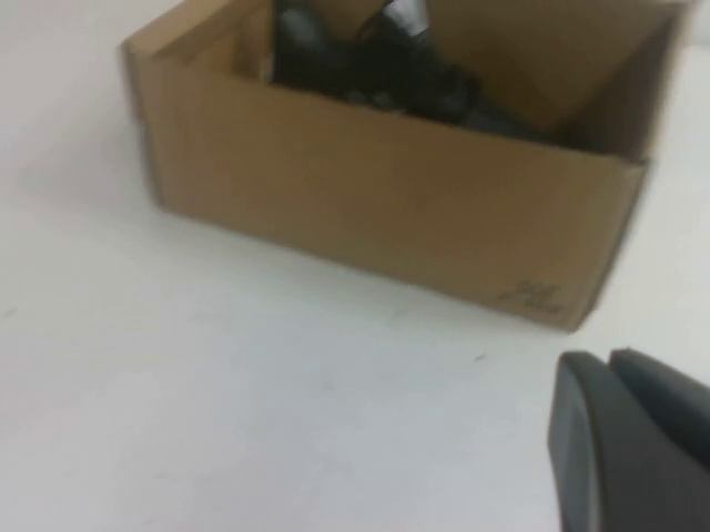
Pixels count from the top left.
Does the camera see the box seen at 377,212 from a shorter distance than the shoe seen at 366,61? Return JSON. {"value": true}
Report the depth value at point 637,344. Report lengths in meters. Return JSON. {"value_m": 0.379}
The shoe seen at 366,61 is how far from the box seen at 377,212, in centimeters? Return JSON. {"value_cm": 13.7}
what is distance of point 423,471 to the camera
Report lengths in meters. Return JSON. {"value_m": 0.329}
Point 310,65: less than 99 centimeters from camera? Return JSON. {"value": true}
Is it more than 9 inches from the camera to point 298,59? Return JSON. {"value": true}
